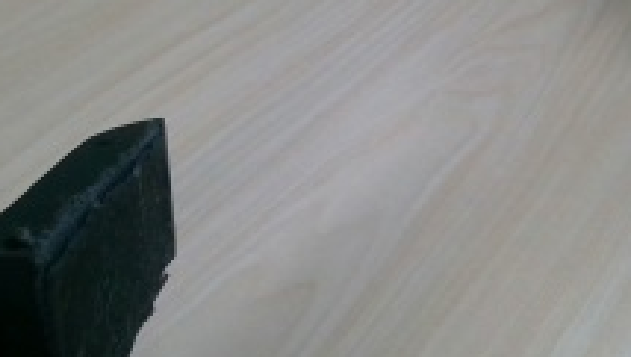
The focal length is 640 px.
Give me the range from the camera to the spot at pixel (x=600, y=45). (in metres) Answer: Roughly 0.340 metres
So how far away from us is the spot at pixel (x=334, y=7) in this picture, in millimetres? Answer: Roughly 339 millimetres
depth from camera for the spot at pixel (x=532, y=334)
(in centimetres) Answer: Roughly 26.0 centimetres
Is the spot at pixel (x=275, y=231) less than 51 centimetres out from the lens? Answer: Yep
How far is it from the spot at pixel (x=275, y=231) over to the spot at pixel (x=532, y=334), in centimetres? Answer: Roughly 11.3 centimetres
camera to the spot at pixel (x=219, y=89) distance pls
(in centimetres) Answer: Roughly 30.7 centimetres
